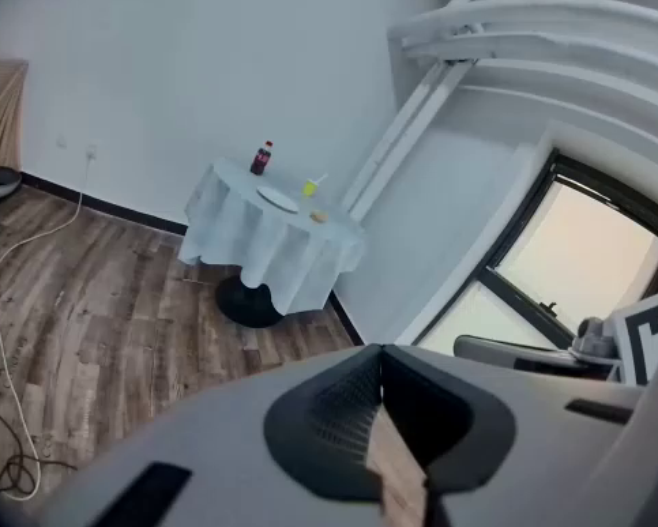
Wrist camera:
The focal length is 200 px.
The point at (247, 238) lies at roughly 68.4 centimeters from the camera.
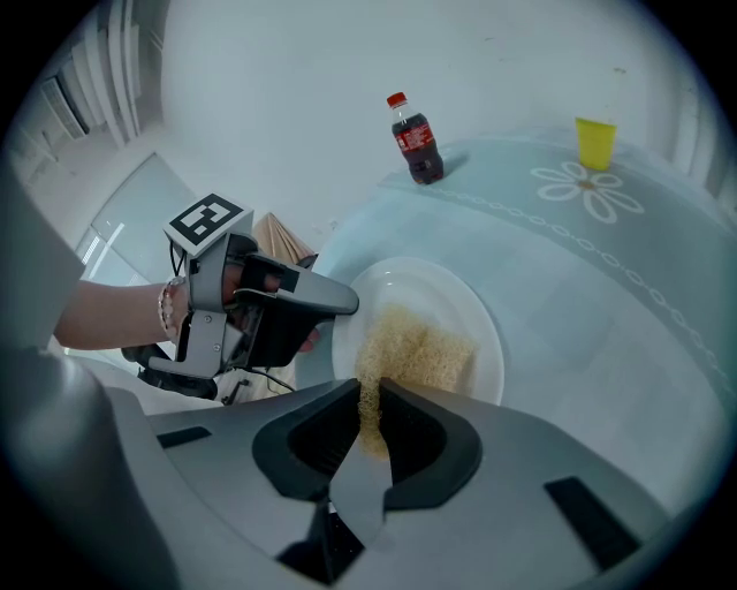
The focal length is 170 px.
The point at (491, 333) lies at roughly 9.8 centimeters from the camera.
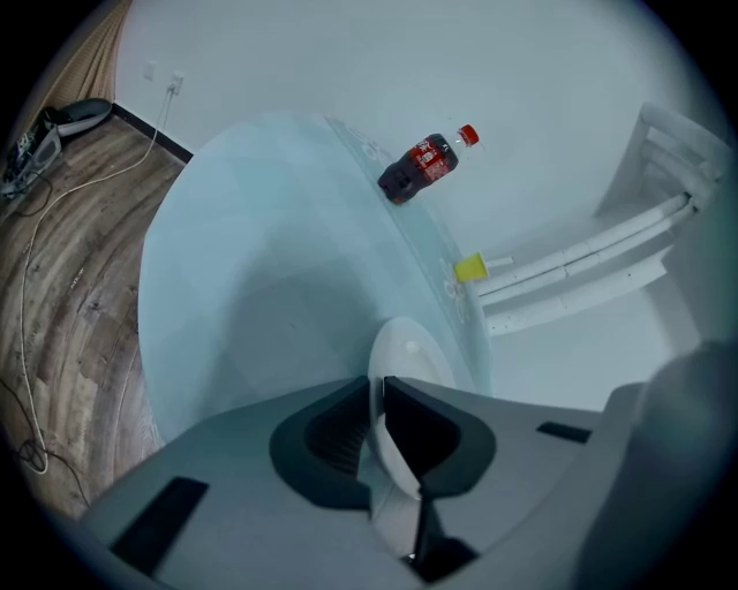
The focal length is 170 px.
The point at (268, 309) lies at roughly 7.9 centimeters from the camera.
